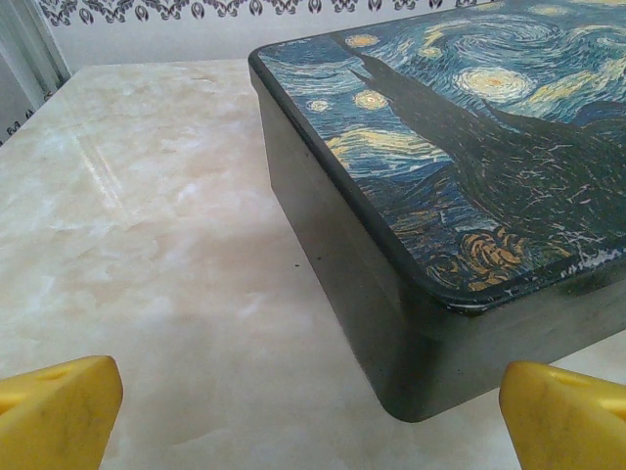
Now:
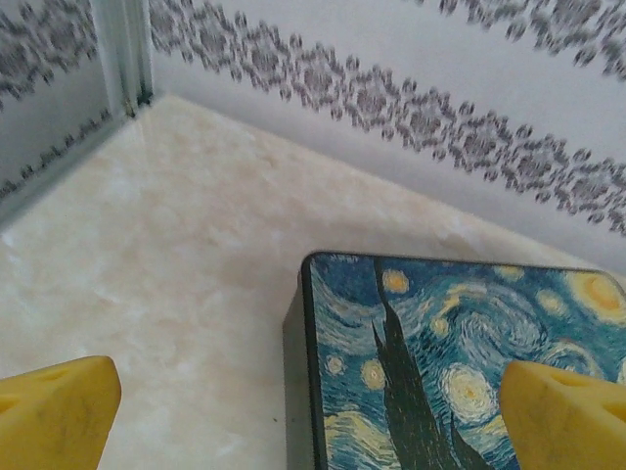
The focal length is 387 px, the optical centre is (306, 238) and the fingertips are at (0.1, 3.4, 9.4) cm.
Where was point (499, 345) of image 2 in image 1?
[507, 46]
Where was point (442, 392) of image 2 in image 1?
[461, 89]
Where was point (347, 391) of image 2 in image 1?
[344, 118]
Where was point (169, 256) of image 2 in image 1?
[124, 175]
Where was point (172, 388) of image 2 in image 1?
[165, 276]
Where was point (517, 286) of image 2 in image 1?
[503, 10]
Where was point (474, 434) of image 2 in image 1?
[521, 106]
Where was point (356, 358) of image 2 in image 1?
[343, 95]
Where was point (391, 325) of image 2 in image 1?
[373, 65]
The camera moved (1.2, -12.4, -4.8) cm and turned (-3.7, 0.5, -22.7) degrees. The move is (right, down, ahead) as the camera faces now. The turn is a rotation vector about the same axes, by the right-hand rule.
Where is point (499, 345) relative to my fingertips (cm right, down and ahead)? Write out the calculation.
Same point in image 1: (507, 46)
Lens distortion: small
Corrected for the turn = (507, 46) rotated by (3.7, -0.5, 22.7) degrees = (573, 111)
Disparity in y = 111 - 345 = -234 px
Pixels from centre = 111 - 238 = -127 px
Depth = (focal length * move down - pixels from centre * move ahead) / disparity = (387 * (-12.4) - (-127) * (-4.8)) / (-234) = (-4798.8 - 609.6) / (-234) = -5408.4 / (-234) = 23.1 cm
Right of the camera: about 11.7 cm
Down from the camera: about 6.5 cm
From the fingertips = (right, down, depth) - fingertips = (11.7, 6.5, 23.1) - (0.1, 3.4, 9.4) = (11.6, 3.1, 13.7) cm
Between the fingers? no
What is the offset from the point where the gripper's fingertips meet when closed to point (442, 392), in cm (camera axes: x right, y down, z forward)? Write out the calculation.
Same point in image 1: (461, 89)
Lens distortion: small
Corrected for the turn = (461, 89) rotated by (3.7, -0.5, 22.7) degrees = (512, 134)
Disparity in y = 134 - 392 = -258 px
Pixels from centre = 134 - 238 = -104 px
Depth = (focal length * move down - pixels from centre * move ahead) / disparity = (387 * (-12.4) - (-104) * (-4.8)) / (-258) = (-4798.8 - 499.2) / (-258) = -5298 / (-258) = 20.5 cm
Right of the camera = (x - centre x) * depth / focal length = (442 - 306) * 20.5 / 387 = 7.2 cm
Down from the camera = (y - centre y) * depth / focal length = (392 - 238) * 20.5 / 387 = 8.2 cm
From the fingertips = (right, down, depth) - fingertips = (7.2, 8.2, 20.5) - (0.1, 3.4, 9.4) = (7.1, 4.8, 11.1) cm
Between the fingers? no
